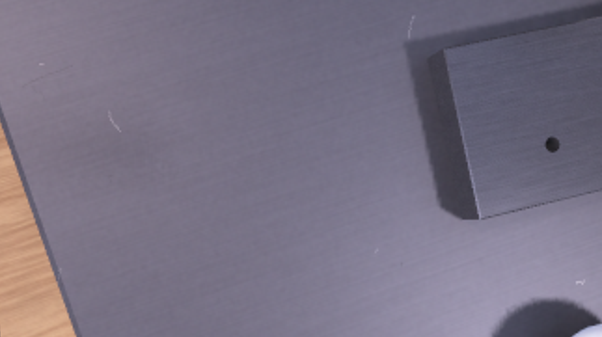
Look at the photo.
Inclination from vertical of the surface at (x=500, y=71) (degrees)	90
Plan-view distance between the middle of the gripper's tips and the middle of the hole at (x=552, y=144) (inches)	4
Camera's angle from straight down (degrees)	10
